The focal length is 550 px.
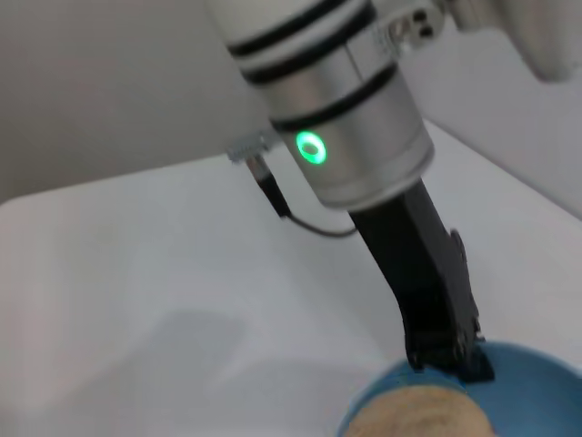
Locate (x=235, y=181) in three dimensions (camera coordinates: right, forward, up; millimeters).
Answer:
(-80, 705, 49)

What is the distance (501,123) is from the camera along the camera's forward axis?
0.664 metres

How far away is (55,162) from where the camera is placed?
0.943m

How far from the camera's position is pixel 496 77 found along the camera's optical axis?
0.652 m

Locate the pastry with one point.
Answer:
(414,418)

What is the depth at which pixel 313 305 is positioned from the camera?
497 mm

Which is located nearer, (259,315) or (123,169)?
(259,315)

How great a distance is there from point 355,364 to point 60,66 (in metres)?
0.682

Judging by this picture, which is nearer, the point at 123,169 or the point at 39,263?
the point at 39,263

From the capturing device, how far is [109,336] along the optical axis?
48.4cm

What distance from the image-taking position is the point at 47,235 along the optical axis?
632 mm

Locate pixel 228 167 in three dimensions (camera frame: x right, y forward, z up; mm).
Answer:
(-92, 741, 71)

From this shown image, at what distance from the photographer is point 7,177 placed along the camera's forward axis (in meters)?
0.943

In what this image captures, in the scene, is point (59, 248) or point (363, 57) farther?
point (59, 248)

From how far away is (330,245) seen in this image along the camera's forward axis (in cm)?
57.2

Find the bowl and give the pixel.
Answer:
(536, 383)

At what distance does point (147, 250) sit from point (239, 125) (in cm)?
43.3

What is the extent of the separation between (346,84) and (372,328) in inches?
10.83

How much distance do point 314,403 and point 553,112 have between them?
0.387 m
